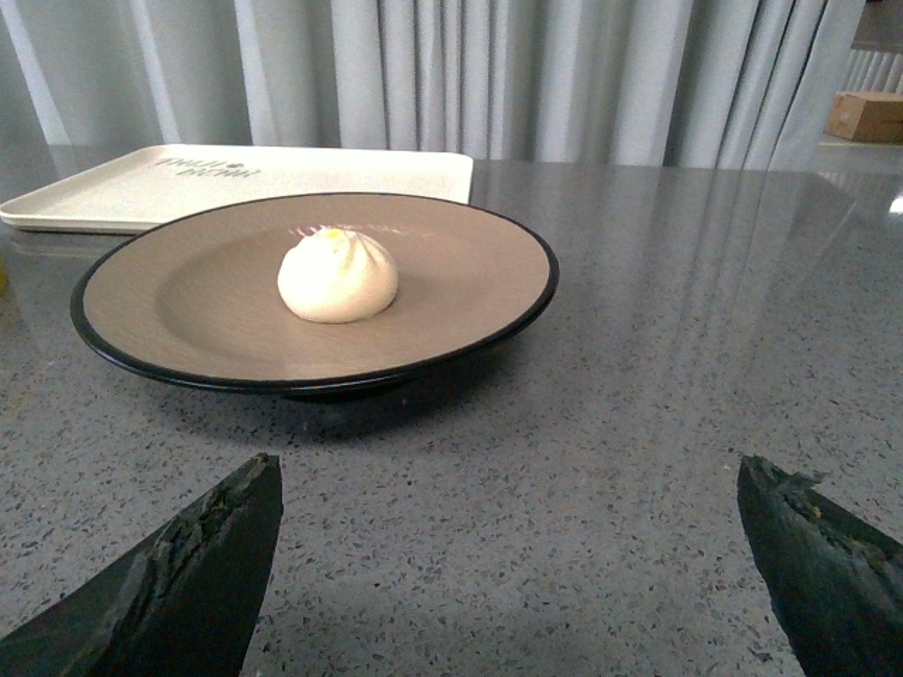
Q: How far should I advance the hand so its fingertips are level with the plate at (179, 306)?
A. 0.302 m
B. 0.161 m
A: B. 0.161 m
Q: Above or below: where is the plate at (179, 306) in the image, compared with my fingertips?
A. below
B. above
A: B. above
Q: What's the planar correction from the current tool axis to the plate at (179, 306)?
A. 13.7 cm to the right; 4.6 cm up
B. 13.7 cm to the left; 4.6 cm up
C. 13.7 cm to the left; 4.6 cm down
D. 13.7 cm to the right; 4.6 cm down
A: C. 13.7 cm to the left; 4.6 cm down
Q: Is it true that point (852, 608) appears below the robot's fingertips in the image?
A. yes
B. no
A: A. yes
